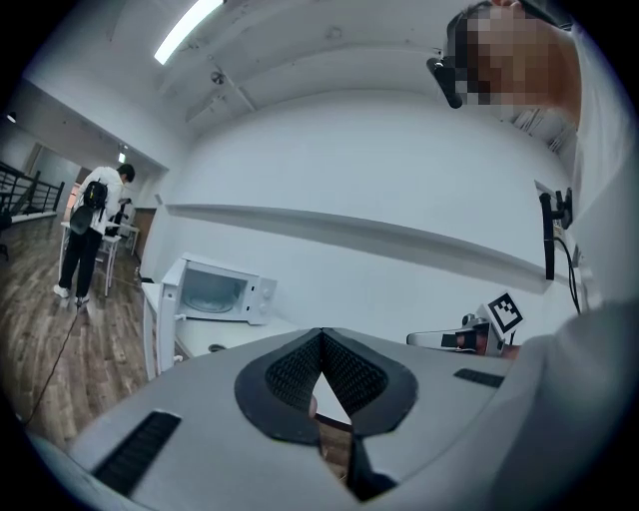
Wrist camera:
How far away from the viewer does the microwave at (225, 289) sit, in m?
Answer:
0.694 meters
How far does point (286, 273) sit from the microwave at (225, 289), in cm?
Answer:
44.1 centimeters
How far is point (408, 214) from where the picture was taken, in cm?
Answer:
75.5 centimeters
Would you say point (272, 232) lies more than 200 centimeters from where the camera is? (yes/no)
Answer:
No
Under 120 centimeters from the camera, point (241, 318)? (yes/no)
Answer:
Yes
